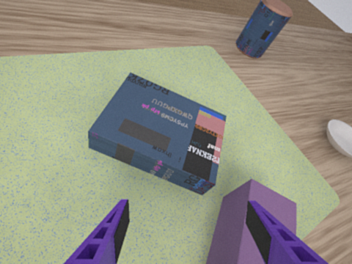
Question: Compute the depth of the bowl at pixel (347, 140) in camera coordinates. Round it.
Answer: about 17 inches

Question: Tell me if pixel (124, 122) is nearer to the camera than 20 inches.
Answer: yep

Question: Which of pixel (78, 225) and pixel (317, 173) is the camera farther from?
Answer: pixel (317, 173)

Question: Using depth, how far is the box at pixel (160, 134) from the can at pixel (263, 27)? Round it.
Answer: about 14 inches

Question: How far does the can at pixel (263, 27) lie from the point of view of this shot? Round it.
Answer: about 18 inches

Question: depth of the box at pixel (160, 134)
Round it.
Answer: about 10 inches

